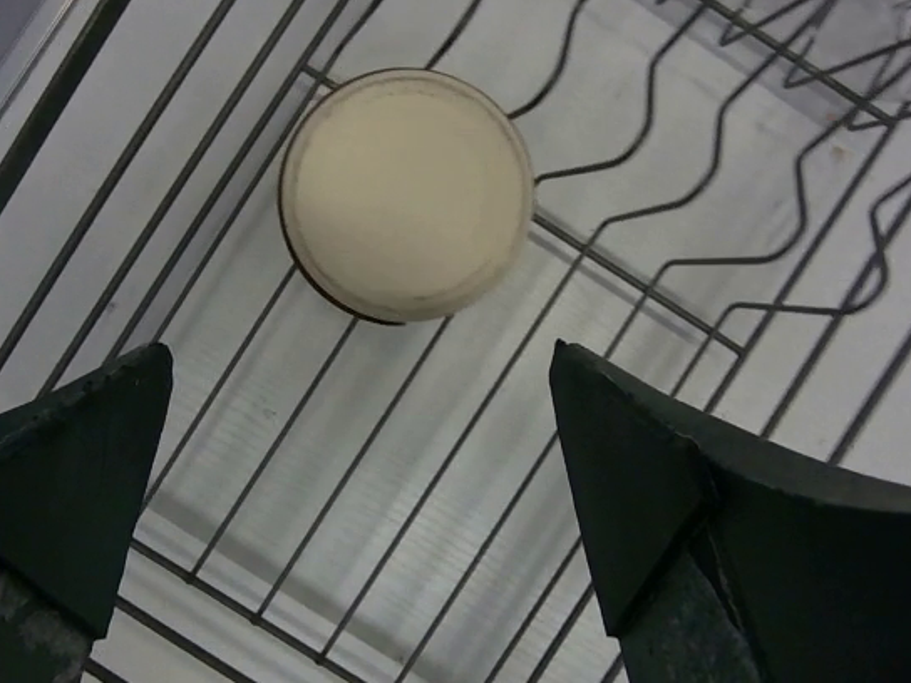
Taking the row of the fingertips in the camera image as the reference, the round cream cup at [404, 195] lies above it.
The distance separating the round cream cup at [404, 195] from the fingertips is 0.051 meters.
